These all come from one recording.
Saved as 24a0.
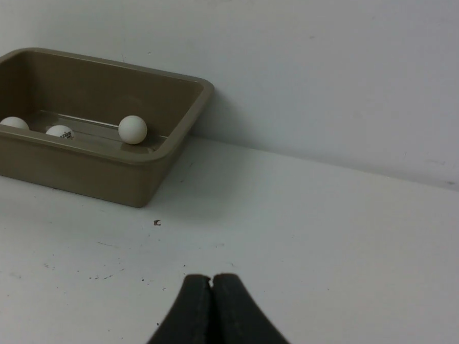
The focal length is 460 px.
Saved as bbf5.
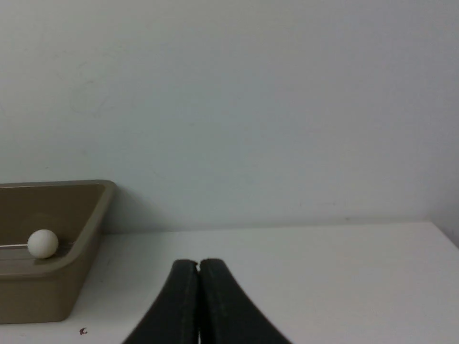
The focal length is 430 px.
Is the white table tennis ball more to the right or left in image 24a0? left
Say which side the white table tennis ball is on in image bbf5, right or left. left
